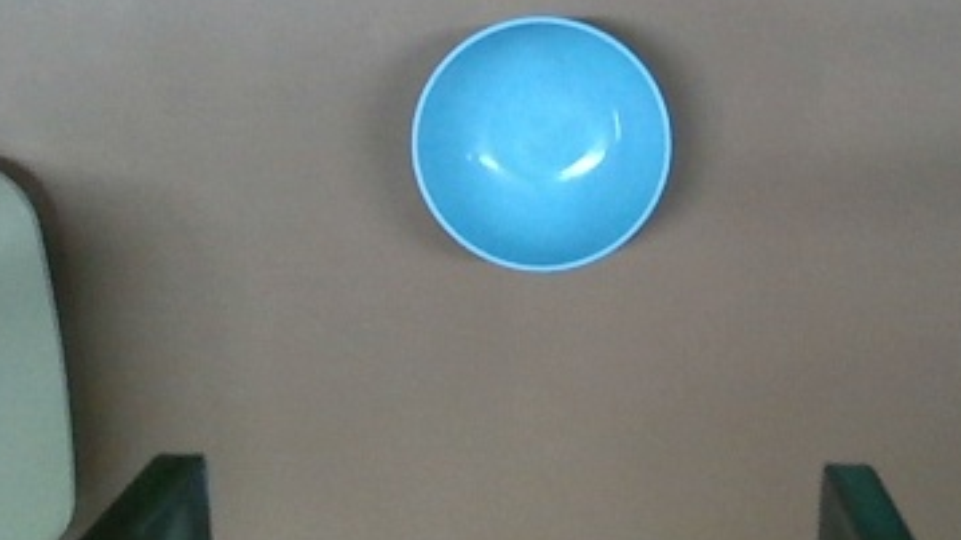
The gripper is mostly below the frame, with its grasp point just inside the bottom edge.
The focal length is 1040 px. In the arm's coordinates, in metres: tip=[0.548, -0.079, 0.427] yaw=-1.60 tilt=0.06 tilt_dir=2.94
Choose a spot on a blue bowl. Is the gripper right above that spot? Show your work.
Blue bowl: at (539, 124)
Spot straight below the gripper: (571, 127)
Error right in the picture ≈ -0.018 m
Error up in the picture ≈ 0.001 m
Picture right, in the arm's axes = (cos(yaw), sin(yaw)) = (cos(-1.60), sin(-1.60)) = (-0.029, -1.000)
Picture up, in the arm's axes = (-sin(yaw), cos(yaw)) = (1.000, -0.029)
Move = error right × picture right + error up × picture up = -0.018 × (-0.029, -1.000) + 0.001 × (1.000, -0.029) = (0.002, 0.018) m
Target = tip + move = (0.548, -0.079) + (0.002, 0.018) = (0.550, -0.061) m
Length of the move = √(0.002² + 0.018²) = 0.018 m
Lined up (within 0.02 m)? 0.018 < 0.02, so yes
